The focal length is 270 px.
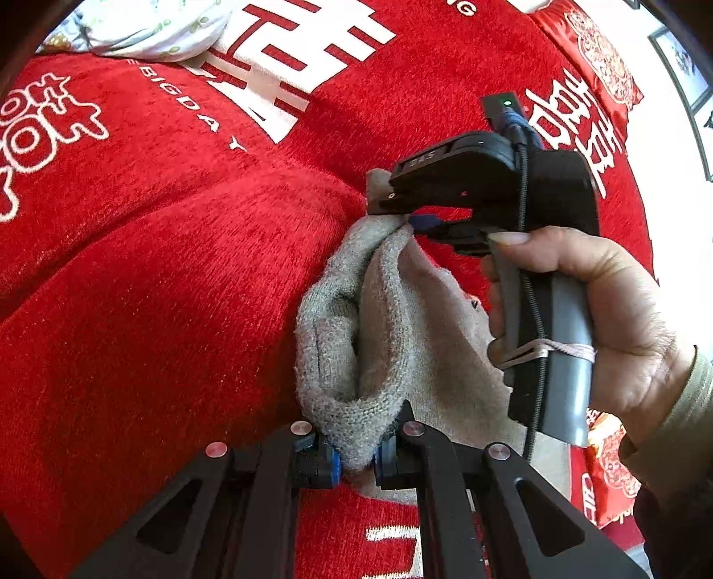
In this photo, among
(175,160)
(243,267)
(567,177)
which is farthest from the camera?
(175,160)

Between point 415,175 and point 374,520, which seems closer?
point 374,520

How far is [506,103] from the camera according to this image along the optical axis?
128mm

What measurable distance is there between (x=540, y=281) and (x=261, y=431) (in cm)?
13.7

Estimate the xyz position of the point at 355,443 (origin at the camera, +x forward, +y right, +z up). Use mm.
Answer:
(77, -1, -43)

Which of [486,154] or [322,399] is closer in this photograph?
[322,399]

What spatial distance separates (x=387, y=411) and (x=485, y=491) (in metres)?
0.040

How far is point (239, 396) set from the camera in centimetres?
9.3

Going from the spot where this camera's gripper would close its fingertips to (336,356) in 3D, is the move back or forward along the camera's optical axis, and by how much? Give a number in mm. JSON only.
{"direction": "back", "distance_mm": 28}

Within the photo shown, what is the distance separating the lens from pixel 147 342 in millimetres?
81

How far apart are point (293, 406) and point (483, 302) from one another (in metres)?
0.444

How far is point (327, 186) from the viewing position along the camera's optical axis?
32.2 centimetres

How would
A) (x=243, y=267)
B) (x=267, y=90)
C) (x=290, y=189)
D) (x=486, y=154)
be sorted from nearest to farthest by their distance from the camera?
(x=486, y=154) → (x=243, y=267) → (x=290, y=189) → (x=267, y=90)

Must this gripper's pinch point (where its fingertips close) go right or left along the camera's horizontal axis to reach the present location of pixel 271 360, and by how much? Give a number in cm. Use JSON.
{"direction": "left", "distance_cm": 3.7}

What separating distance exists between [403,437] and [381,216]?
184mm

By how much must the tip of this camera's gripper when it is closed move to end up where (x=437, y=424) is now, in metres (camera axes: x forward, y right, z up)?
(0.007, 0.044, -0.032)

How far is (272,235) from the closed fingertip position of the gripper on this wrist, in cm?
10.5

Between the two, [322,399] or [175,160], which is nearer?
[322,399]

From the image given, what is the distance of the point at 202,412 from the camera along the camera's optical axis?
80 millimetres

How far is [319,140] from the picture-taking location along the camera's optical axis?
352mm

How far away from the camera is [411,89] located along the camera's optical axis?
0.308 meters

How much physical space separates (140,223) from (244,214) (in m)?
0.074

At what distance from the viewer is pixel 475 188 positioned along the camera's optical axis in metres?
0.140

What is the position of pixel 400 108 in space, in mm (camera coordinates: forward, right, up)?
(313, 59, 277)

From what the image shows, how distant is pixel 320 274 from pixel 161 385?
11.7 cm

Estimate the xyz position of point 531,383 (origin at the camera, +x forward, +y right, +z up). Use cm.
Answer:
(9.8, 7.4, -3.4)

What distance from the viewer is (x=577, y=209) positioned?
0.086 meters
